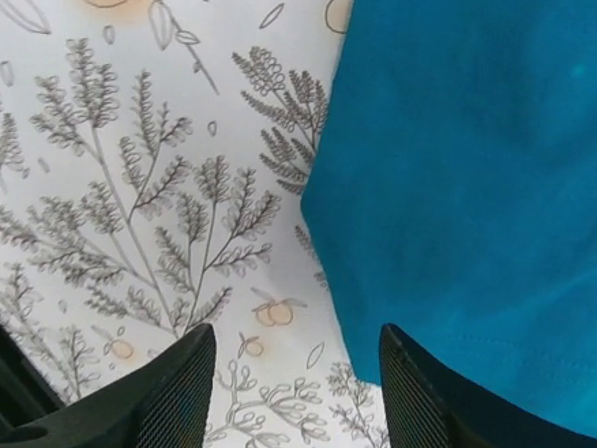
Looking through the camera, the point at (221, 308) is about 19.1 cm away.
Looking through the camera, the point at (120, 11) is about 14.9 cm away.
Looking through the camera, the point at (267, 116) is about 15.6 cm away.
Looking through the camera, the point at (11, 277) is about 20.0 cm away.
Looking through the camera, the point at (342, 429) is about 21.0 cm away.
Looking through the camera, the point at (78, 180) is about 17.6 cm away.
